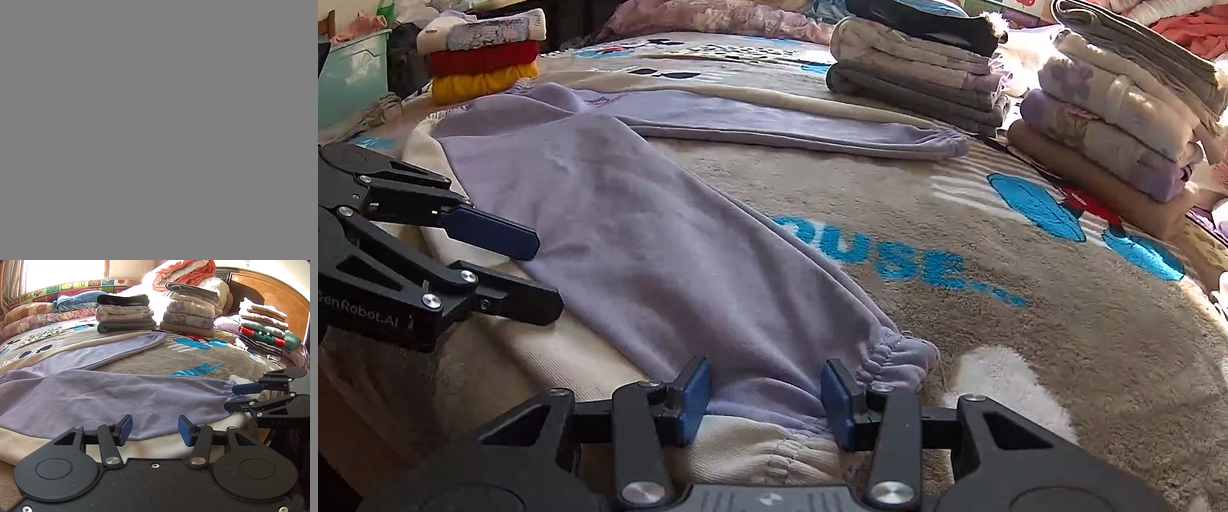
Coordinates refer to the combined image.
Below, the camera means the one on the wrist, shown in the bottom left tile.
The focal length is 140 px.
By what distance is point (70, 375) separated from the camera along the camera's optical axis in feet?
0.729

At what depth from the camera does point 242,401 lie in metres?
0.181

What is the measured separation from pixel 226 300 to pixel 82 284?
1517 millimetres

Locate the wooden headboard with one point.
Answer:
[271,295]

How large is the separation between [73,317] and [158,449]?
4.180ft

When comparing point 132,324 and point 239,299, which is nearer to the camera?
point 132,324

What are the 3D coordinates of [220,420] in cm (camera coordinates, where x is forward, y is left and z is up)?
(18.7, -9.1, -5.0)

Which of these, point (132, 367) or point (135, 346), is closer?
point (132, 367)

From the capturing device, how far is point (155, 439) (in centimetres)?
15.9

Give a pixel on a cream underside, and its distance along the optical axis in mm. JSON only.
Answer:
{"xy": [155, 448], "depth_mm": 148}

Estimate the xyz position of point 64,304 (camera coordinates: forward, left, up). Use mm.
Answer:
(928, 801, 701)

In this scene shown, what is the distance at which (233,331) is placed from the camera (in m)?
0.688

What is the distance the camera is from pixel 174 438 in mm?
163

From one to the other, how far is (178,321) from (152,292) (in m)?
0.574

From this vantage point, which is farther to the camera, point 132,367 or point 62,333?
point 62,333

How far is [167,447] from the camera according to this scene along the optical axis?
151 millimetres

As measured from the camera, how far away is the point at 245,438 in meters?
0.073

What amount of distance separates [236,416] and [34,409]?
1.007ft

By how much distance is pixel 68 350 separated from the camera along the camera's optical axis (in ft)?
1.136
